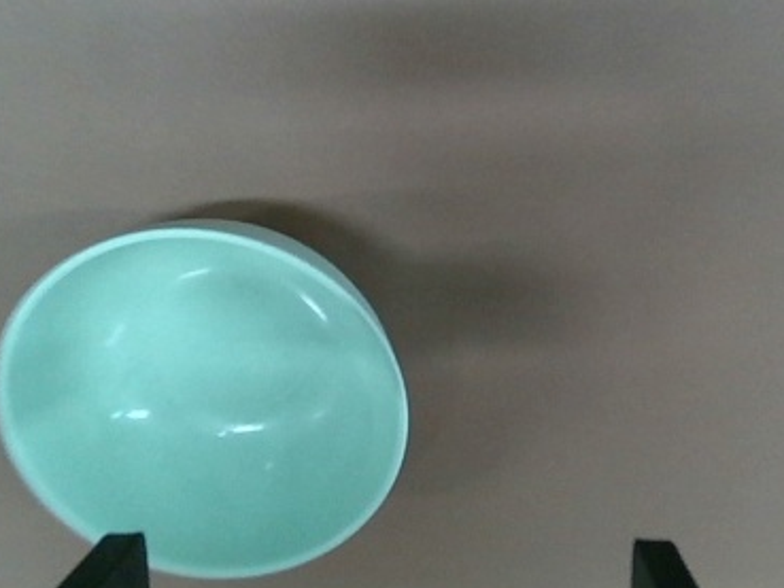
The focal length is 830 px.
- which way to nudge the arm for the green bowl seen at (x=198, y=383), left or right
Format: JSON
- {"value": "left"}
- What's the depth of the green bowl in this frame, in meters? Format: JSON
- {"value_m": 0.317}
